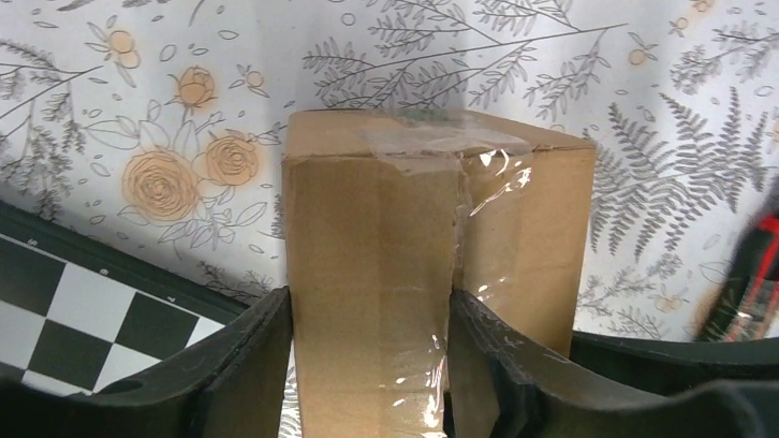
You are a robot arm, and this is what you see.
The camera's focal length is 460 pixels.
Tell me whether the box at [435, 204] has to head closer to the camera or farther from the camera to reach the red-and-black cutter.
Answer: Farther
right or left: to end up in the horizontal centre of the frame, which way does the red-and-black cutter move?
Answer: Left
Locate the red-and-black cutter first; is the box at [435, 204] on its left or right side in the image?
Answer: Left
